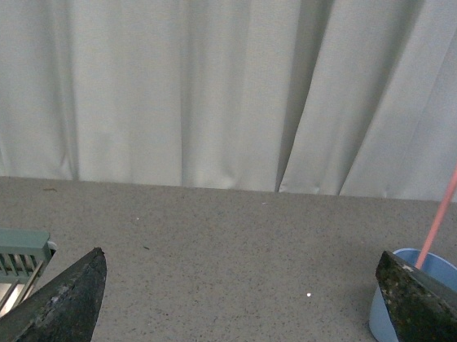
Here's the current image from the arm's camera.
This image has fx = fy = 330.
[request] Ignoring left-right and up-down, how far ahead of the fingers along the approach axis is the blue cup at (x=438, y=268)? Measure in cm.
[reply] 20.5
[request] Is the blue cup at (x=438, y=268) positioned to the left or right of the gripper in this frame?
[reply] right
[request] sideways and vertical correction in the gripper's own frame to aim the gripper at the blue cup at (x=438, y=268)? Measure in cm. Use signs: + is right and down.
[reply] [25.7, 18.4]
